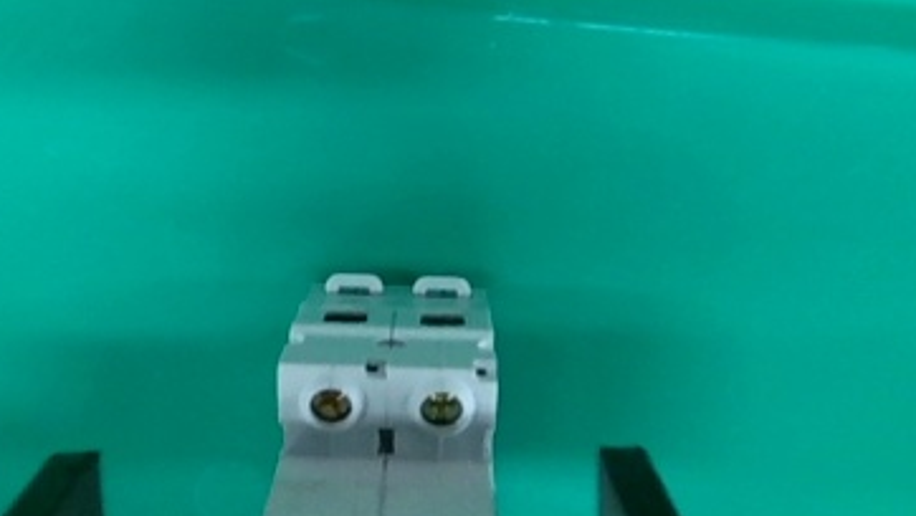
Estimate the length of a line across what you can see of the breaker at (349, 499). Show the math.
True size ≈ 3.4 cm
Opposite edges: (269, 499), (494, 499)
Apparent size = 494 - 269 = 225 px
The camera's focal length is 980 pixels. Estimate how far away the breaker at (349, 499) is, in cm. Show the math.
Distance from the camera = focal length × true size / apparent size = 980 × 3.4 / 225 = 14.8 cm
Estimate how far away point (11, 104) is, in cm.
19.2
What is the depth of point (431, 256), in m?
0.196
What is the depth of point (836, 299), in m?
0.194
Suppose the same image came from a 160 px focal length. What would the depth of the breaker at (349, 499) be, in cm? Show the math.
Distance from the camera = focal length × true size / apparent size = 160 × 3.4 / 225 = 2.4 cm
